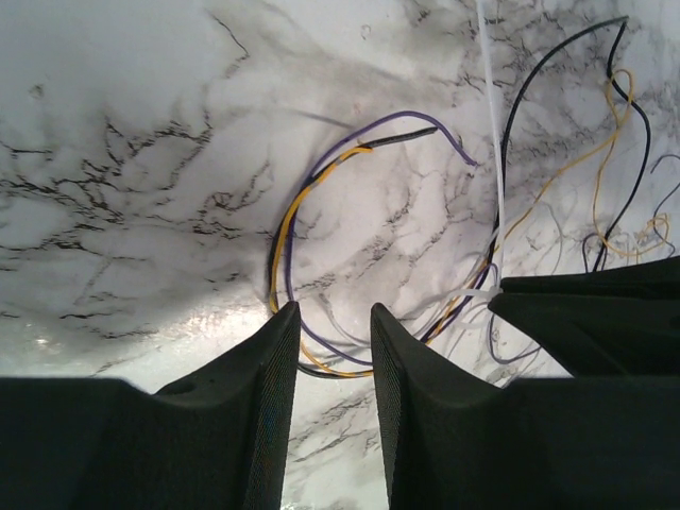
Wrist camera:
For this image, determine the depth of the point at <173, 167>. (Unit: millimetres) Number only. 129
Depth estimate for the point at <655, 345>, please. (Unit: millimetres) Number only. 171
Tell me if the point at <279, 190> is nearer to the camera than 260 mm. Yes.
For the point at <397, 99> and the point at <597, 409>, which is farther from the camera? point at <397, 99>
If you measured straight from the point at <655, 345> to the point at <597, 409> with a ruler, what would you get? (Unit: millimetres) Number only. 180
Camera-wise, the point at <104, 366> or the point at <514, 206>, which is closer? point at <104, 366>
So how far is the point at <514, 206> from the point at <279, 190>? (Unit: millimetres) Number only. 171
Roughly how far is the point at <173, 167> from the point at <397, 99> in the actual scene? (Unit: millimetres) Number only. 98
